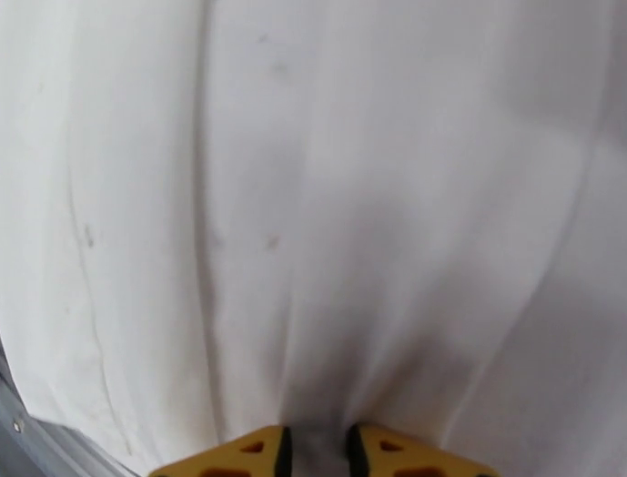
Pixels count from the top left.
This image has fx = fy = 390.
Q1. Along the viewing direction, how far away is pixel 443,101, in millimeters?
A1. Maybe 65 millimeters.

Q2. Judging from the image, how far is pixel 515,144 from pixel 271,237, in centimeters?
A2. Best guess: 5.3 centimeters.

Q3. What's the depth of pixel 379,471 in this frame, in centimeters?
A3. It's 6.5 centimeters away.

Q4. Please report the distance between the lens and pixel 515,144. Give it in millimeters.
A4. Approximately 62 millimeters.

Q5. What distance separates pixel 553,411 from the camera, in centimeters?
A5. Roughly 6.9 centimeters from the viewpoint.

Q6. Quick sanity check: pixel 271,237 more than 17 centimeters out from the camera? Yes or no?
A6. no

